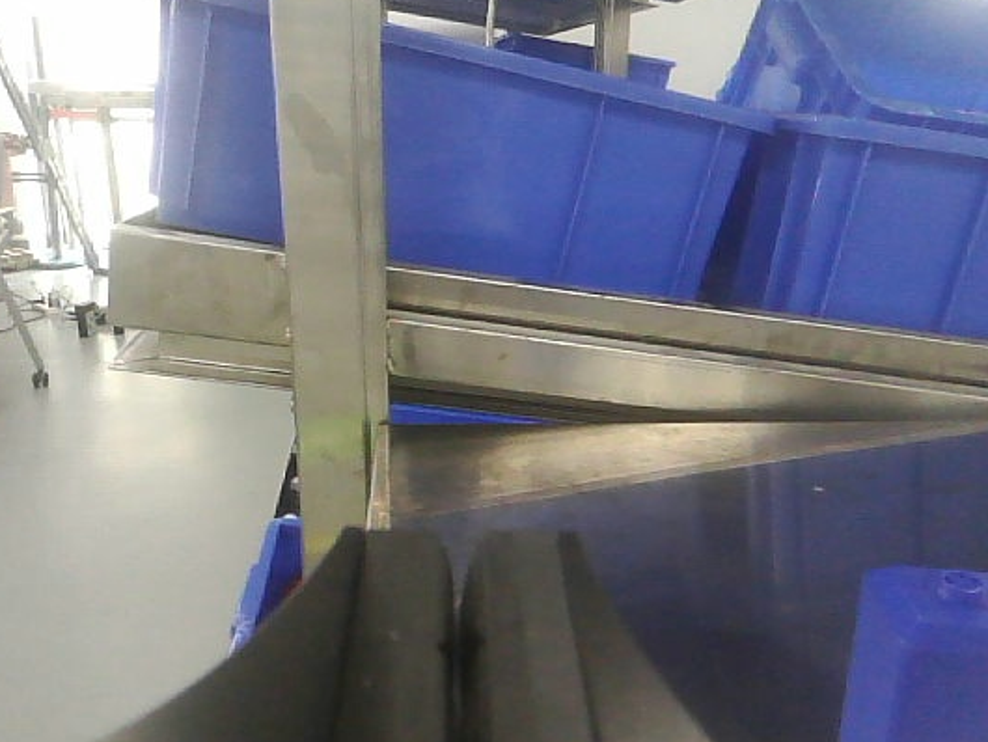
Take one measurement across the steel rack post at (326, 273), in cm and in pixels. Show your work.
Physical size ≈ 6.2 cm
Edges: (287, 275), (386, 271)
Size in the image = √((386 - 287)² + (275 - 271)²) = 99 px
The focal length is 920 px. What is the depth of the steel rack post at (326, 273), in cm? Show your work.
Depth = focal length × physical size / size in the image = 920 × 6.2 / 99 = 57.6 cm
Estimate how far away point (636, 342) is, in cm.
65.9
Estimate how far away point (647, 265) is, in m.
0.738
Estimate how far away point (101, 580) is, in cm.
179.3
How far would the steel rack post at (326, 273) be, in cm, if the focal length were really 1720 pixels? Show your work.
Depth = focal length × physical size / size in the image = 1720 × 6.2 / 99 = 107.7 cm
